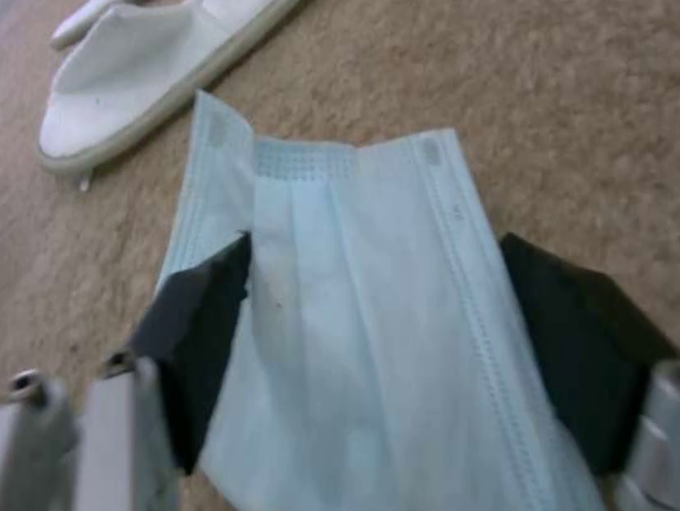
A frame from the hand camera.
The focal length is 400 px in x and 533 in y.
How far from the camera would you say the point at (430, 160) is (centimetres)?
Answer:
Maybe 15.5 centimetres.
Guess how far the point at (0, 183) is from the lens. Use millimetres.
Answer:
Its depth is about 328 millimetres.
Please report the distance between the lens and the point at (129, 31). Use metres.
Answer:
0.245 metres.
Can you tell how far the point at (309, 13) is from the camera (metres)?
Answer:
0.234 metres or so.
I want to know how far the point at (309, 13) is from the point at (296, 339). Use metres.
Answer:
It comes to 0.158 metres.
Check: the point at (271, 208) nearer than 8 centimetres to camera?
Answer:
no
